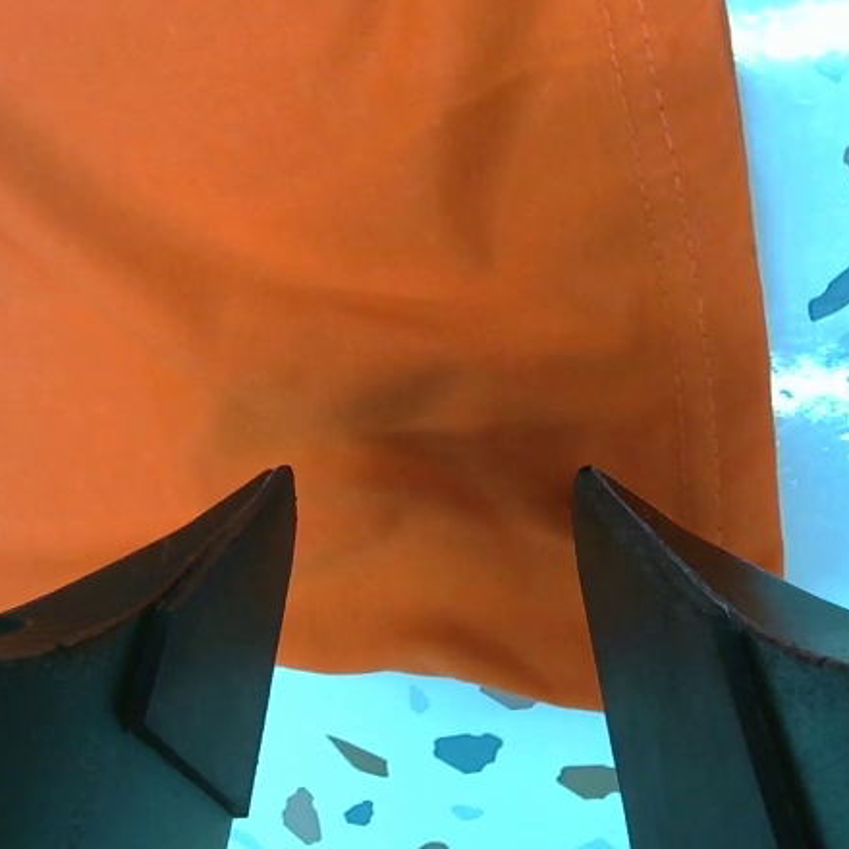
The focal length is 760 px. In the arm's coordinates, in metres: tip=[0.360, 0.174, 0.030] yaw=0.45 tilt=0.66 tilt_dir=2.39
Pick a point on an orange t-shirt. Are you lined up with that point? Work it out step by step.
Orange t-shirt: pixel (371, 207)
Where the gripper would land if lowered vertically: (457, 458)
Gap right in the picture ~ -0.017 m
Gap up in the picture ~ 0.054 m
Picture right, in the arm's axes = (cos(yaw), sin(yaw)) = (cos(0.45), sin(0.45)) = (0.900, 0.435)
Picture up, in the arm's axes = (-sin(yaw), cos(yaw)) = (-0.435, 0.900)
Move = gap right * picture right + gap up * picture up = -0.017 * (0.900, 0.435) + 0.054 * (-0.435, 0.900) = (-0.039, 0.041) m
New position = tip + move = (0.360, 0.174) + (-0.039, 0.041) = (0.321, 0.215) m
Distance to move = sqrt((-0.039)**2 + 0.041**2) = 0.057 m
Lined up (within 0.02 m)? 0.057 >= 0.02, so no
